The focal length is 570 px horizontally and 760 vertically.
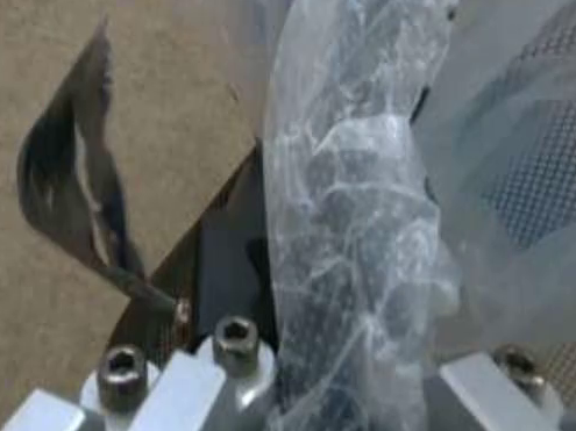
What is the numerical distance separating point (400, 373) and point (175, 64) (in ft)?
1.47

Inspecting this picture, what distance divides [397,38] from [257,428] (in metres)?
0.06

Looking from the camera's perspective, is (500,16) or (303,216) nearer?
(303,216)

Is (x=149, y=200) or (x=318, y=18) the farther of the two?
(x=149, y=200)

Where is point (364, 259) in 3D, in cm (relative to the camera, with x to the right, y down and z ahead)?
(1.3, 0.6, 10.1)

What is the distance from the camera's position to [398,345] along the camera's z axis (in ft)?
0.32

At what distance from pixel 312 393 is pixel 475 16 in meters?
0.08

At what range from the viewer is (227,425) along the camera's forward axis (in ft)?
0.30

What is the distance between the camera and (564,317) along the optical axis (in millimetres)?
216

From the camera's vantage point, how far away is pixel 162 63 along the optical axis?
50.3 cm

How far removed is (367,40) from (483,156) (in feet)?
0.34

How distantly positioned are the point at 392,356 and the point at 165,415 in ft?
0.13

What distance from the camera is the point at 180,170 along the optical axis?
1.563ft

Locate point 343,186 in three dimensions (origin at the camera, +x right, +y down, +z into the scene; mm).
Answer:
(10, -4, 104)

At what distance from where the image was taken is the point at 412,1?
0.361 ft

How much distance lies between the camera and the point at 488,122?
0.19 m

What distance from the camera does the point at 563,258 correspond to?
209 mm

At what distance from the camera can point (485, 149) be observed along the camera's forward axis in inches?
7.69

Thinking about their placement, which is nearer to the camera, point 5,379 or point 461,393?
point 461,393

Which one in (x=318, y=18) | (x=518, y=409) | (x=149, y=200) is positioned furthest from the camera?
(x=149, y=200)

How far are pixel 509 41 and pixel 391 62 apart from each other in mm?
59

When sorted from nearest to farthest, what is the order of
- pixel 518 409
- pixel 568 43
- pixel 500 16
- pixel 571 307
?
pixel 518 409 < pixel 500 16 < pixel 568 43 < pixel 571 307

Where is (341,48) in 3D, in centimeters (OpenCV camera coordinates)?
(1.0, -2.3, 10.7)
